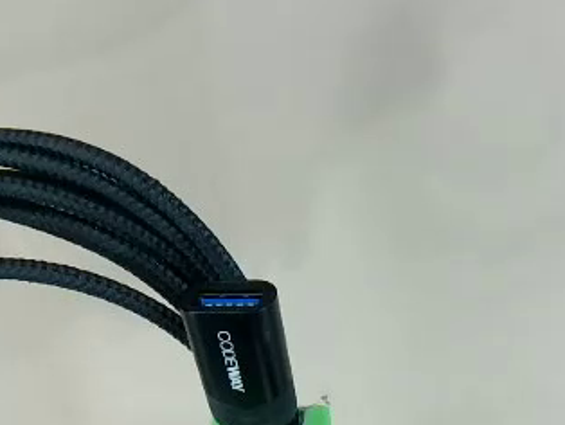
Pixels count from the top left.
[INFO] farther-by the spot at pixel column 441, row 9 vs the spot at pixel column 260, row 352: 20.2 centimetres.
[INFO] true distance the spot at pixel column 441, row 9 to the spot at pixel column 260, row 352: 25.5 centimetres.
[INFO] the spot at pixel column 502, row 321 observed depth: 33.9 centimetres.
[INFO] spatial distance the spot at pixel column 220, row 114 to the spot at pixel column 499, row 361: 19.9 centimetres.
